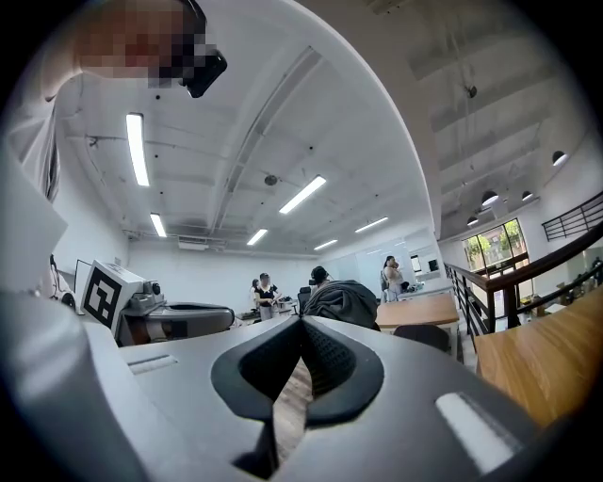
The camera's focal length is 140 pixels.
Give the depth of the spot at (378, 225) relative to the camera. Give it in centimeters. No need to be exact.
505 centimeters from the camera.
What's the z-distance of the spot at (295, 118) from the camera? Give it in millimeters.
About 1765 millimeters.
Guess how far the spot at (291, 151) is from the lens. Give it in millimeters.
2361 millimeters from the camera.
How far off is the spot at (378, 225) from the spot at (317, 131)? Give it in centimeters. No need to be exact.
Just about 420 centimeters.
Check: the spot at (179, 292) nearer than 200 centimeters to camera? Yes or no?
no
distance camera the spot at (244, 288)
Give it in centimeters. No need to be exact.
490 centimeters, roughly.
